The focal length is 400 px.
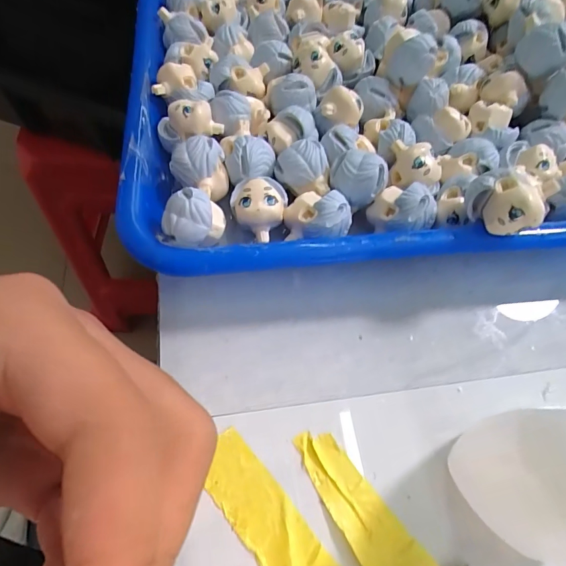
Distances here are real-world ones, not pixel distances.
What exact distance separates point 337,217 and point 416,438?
9.0cm

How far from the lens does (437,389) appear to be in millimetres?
160

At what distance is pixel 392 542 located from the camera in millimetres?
133

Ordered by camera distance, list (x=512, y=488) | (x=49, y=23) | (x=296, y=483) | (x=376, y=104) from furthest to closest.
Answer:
(x=49, y=23), (x=376, y=104), (x=296, y=483), (x=512, y=488)

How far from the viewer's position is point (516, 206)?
143mm

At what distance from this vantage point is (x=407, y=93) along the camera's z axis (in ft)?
0.675

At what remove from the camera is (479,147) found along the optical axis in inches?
7.11

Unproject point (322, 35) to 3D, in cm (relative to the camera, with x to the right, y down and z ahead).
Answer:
(2.1, -13.6, 21.9)

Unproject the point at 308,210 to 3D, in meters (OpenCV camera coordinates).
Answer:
(0.010, -0.030, 0.163)

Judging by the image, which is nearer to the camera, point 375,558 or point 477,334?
point 375,558

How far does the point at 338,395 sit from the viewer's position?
157 millimetres

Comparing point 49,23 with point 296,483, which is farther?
point 49,23

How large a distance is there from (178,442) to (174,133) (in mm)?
144

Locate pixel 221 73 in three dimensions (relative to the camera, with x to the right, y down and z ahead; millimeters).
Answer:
(-30, -102, 194)

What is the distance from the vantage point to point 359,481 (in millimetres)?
142

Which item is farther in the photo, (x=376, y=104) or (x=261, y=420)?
(x=376, y=104)

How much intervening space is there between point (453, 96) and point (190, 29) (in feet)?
0.467

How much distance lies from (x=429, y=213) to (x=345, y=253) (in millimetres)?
40

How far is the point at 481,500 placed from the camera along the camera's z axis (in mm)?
128

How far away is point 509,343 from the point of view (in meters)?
0.170

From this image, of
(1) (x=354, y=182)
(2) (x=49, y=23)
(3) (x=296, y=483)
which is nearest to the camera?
(3) (x=296, y=483)

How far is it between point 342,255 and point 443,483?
3.58 inches

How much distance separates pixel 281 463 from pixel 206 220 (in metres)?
0.094
